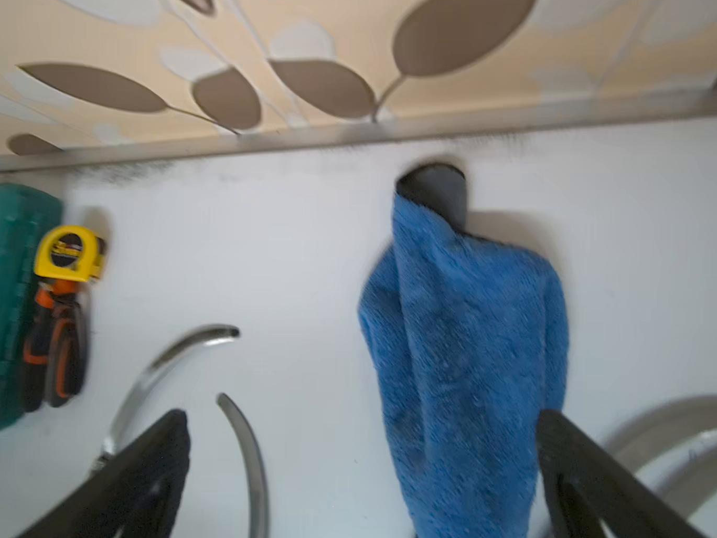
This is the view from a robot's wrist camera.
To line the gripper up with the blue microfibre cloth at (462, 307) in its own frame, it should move 71 mm to the right and 70 mm down.
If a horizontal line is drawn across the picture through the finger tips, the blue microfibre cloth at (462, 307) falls above it.
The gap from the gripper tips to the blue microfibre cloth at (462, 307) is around 171 mm.
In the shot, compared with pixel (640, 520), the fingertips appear higher.
